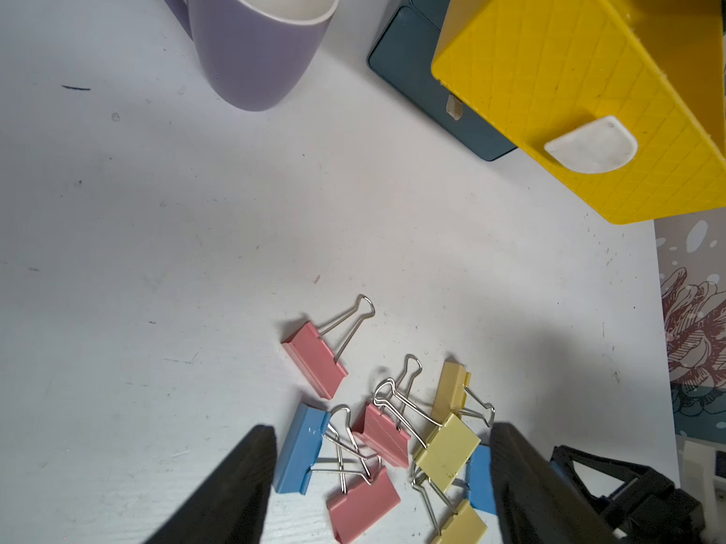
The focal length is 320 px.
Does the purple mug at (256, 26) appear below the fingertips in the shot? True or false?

False.

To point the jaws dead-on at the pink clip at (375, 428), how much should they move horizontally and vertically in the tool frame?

Aligning the claw with the pink clip at (375, 428) in the gripper frame takes 0.7 cm left and 14.0 cm down.

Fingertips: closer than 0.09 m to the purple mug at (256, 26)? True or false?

false

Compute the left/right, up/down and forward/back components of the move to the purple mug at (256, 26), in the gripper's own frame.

Move the gripper 6.9 cm left, 11.5 cm up and 14.1 cm forward.

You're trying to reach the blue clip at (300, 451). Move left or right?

Left, judging by the image.

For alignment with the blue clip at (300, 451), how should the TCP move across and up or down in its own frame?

In the end effector's frame, pointing the fingers straight at the blue clip at (300, 451) calls for a shift of 5.9 cm left and 12.6 cm down.

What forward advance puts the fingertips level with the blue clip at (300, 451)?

Something like 7.7 cm.

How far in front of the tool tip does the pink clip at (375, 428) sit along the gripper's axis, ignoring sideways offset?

Roughly 10.4 cm.

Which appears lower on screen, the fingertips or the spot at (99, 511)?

The spot at (99, 511) is lower in the 2D image.

